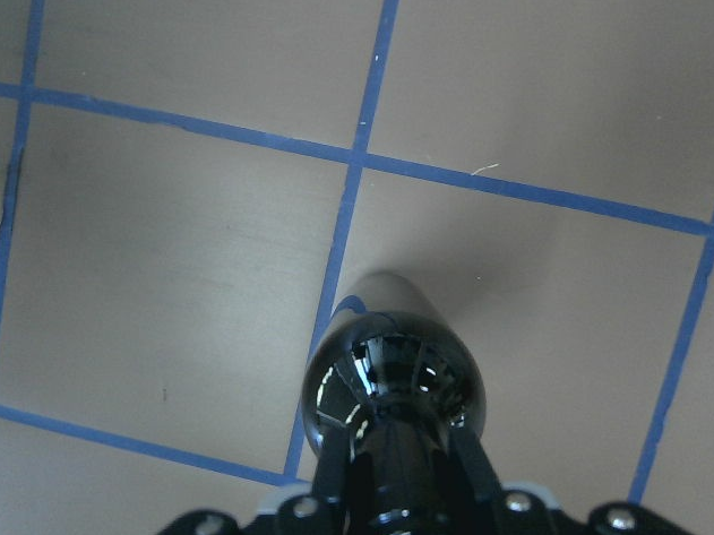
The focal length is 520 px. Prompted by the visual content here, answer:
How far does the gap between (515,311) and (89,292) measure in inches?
11.98

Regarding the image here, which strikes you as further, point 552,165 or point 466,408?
point 552,165

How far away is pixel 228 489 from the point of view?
0.390 m

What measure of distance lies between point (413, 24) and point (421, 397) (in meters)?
0.262

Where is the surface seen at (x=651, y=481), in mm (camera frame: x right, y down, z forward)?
(205, 149, 361)

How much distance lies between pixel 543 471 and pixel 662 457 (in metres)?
0.081

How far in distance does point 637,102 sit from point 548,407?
212mm

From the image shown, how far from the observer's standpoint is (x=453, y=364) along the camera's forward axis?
19.8 cm

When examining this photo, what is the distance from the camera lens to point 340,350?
0.199 m

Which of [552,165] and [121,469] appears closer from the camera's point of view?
[552,165]

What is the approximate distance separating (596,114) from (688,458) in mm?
243

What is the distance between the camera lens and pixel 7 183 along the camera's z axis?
38.0cm

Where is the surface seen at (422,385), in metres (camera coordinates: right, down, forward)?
(0.023, 0.042, 0.185)

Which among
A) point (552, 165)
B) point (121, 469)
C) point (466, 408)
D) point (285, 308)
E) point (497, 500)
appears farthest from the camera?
point (121, 469)

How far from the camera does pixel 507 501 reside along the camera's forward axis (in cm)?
11.2

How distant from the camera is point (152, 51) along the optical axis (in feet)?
1.181

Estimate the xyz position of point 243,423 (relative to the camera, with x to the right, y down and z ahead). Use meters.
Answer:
(-0.082, 0.114, 0.383)

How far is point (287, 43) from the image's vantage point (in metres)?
0.351

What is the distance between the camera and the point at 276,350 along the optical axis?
375 millimetres

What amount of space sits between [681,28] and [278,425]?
379mm

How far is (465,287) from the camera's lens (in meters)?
0.358

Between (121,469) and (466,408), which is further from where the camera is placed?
(121,469)

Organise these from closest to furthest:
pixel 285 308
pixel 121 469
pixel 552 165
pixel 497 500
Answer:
pixel 497 500 < pixel 552 165 < pixel 285 308 < pixel 121 469
